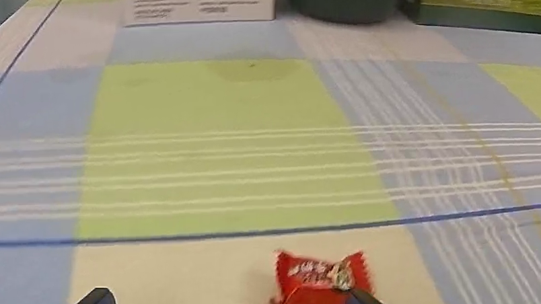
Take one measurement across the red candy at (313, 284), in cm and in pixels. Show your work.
Physical span ≈ 3.4 cm
Edge pixels: (278, 284), (371, 286)
Span in the image = √((371 − 278)² + (286 − 284)²) = 93 px
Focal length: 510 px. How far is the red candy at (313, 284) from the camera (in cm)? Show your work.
Depth = focal length × physical span ÷ span in the image = 510 × 3.4 ÷ 93 = 18.6 cm
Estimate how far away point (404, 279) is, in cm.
19.5
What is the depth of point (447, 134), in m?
0.28
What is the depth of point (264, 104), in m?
0.31
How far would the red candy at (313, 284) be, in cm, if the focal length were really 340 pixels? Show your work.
Depth = focal length × physical span ÷ span in the image = 340 × 3.4 ÷ 93 = 12.4 cm
